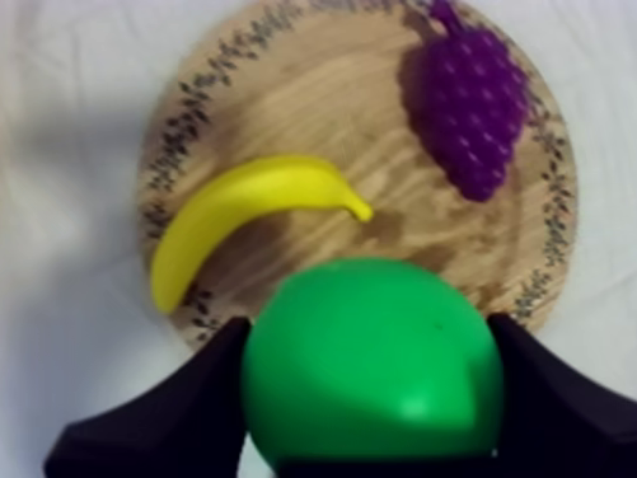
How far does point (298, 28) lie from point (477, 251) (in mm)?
215

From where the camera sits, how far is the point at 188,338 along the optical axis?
34.5 cm

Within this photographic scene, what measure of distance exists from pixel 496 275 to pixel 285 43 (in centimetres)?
23.8

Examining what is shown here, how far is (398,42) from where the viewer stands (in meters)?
0.342

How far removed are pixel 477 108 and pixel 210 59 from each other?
0.187 metres

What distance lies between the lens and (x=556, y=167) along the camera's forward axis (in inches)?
14.23

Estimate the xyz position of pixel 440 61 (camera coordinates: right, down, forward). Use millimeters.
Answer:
(78, -116, 300)

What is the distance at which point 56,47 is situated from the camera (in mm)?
322

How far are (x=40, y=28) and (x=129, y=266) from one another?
0.671 feet

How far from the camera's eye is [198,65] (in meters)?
0.325

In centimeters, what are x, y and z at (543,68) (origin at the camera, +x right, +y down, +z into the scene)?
(18.4, -14.3, 35.8)

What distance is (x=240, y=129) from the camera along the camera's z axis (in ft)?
1.101

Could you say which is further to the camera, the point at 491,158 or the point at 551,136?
the point at 551,136

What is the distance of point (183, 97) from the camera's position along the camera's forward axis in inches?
12.86

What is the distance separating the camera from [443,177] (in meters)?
0.358

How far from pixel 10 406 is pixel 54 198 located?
0.601ft

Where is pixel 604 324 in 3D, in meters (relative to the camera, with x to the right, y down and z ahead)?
(0.258, 0.078, 0.387)

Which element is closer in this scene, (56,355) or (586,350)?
(56,355)

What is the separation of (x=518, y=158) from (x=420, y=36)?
0.121m

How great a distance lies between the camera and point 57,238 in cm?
33.7
